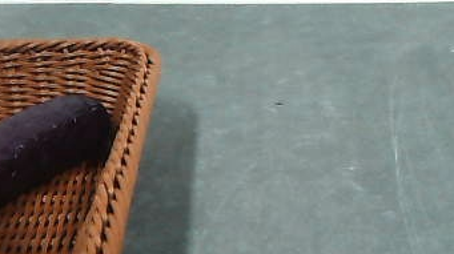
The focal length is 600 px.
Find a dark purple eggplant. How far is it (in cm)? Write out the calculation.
Position in the image: (64, 132)
Edge pixels: (8, 118), (40, 184)
Span in the image = √((40 - 8)² + (184 - 118)²) = 73 px
Physical span ≈ 4.1 cm
Distance from the camera = focal length × physical span / span in the image = 600 × 4.1 / 73 = 33.7 cm
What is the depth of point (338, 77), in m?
0.536
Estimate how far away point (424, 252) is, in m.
0.337
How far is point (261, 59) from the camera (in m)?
0.570
